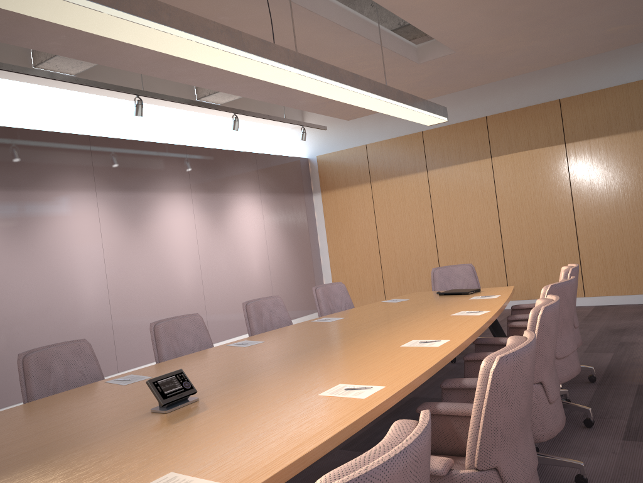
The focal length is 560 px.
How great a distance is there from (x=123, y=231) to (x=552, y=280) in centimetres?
616

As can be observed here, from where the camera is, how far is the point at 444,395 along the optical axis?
2.76 meters

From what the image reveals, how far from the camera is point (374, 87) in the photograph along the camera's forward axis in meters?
4.16

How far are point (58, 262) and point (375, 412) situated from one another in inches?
209

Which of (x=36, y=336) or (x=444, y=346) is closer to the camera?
(x=444, y=346)

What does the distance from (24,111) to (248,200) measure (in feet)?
11.7

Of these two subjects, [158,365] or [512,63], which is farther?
[512,63]

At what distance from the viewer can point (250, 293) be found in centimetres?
891

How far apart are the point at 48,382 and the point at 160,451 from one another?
1.86 metres

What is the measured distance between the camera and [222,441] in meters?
1.88

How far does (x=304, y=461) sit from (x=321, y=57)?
167 inches

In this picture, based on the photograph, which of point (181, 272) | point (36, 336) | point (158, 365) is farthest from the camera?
point (181, 272)

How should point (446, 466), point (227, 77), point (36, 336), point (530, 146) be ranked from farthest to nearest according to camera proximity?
point (530, 146)
point (36, 336)
point (227, 77)
point (446, 466)

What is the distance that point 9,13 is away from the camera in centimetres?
360

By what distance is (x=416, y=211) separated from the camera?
950 cm

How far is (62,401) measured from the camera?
9.14 ft

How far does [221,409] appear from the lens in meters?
2.27

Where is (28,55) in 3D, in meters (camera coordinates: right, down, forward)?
(-3.30, -2.09, 6.27)

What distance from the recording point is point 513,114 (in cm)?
850

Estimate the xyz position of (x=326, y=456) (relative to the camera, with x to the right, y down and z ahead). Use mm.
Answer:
(35, 1394, 3620)

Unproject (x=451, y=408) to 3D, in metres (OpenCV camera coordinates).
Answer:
(0.54, 0.70, 2.33)

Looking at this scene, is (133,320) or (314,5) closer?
(314,5)

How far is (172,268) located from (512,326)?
16.3 feet
